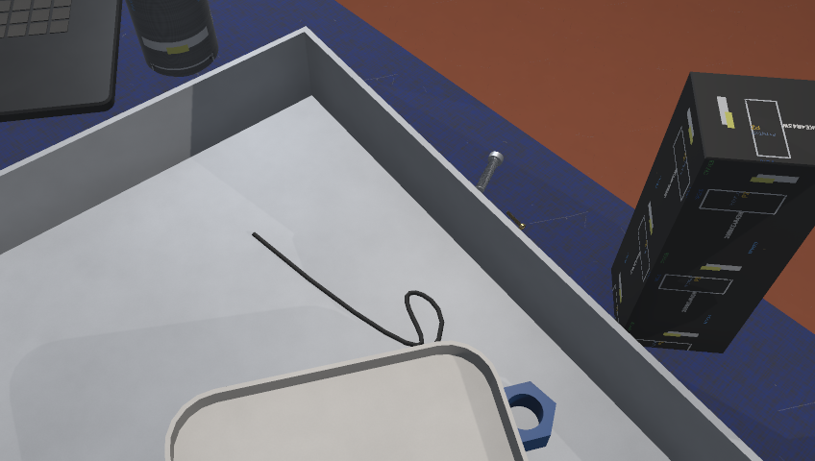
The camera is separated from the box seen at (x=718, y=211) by 17.4 inches.
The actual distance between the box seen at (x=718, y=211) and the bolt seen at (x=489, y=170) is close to 9.5 inches.
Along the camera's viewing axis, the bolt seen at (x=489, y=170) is 25.8 inches out.
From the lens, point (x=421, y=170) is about 23.8 inches away.
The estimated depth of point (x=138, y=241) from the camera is 24.3 inches.
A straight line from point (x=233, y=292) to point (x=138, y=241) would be 3.6 inches long.
